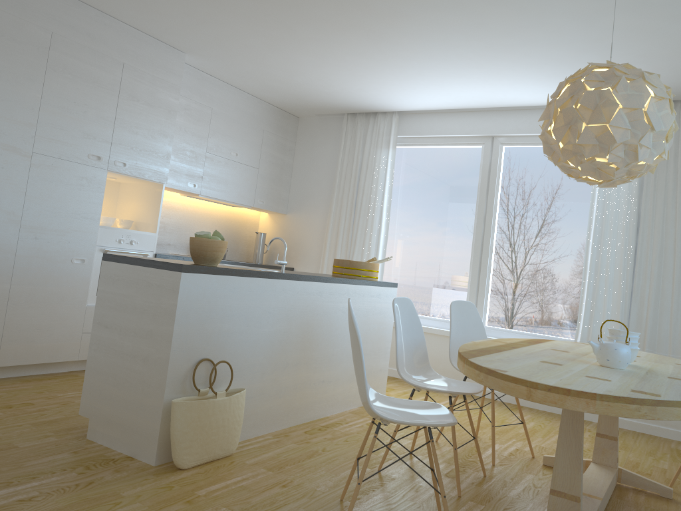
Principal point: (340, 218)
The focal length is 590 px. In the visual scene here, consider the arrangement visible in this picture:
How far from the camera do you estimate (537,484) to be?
10.3 feet

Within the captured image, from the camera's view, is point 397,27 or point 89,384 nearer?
point 89,384

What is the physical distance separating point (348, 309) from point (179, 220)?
3955 mm

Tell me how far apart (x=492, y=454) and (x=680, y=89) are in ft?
10.4

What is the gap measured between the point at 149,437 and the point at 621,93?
8.99 ft

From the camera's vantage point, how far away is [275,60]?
5020mm

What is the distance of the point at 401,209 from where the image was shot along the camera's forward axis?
6.19m

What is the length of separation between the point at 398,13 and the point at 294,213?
3.34m

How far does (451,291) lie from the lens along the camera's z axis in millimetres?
5784

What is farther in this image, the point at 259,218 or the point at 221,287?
the point at 259,218

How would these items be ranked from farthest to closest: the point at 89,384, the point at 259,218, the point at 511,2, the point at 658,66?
the point at 259,218 > the point at 658,66 > the point at 511,2 > the point at 89,384

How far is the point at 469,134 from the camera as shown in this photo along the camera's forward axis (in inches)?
229

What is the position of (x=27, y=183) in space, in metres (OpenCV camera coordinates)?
(-2.13, -0.23, 4.00)

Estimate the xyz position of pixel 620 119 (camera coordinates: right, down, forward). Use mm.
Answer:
(1285, -454, 2705)

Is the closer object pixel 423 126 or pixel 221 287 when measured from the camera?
pixel 221 287

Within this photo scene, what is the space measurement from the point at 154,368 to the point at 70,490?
2.04 ft

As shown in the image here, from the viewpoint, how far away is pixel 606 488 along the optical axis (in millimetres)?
2930

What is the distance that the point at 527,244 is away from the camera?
5469 mm

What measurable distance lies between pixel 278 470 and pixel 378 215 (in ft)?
11.7

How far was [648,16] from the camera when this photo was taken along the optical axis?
347 centimetres

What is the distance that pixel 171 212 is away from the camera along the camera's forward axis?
5.86 m

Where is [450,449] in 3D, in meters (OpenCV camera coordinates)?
(0.67, 1.42, 3.61)

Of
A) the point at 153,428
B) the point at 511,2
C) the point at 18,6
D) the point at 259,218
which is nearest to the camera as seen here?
the point at 153,428
